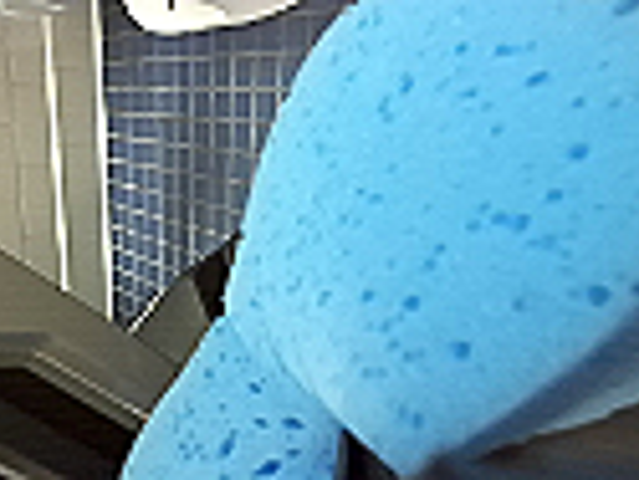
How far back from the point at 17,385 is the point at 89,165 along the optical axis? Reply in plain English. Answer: The camera's distance to the point at 89,165 is greater than its distance to the point at 17,385 by 839 mm.
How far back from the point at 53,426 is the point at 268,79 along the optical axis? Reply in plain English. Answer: The camera's distance to the point at 268,79 is greater than its distance to the point at 53,426 by 509 mm.
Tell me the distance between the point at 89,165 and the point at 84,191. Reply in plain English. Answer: The distance from the point at 89,165 to the point at 84,191 is 62 mm.
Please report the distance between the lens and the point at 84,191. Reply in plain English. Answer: Relative to the camera, the point at 84,191 sits at a depth of 1048 mm.
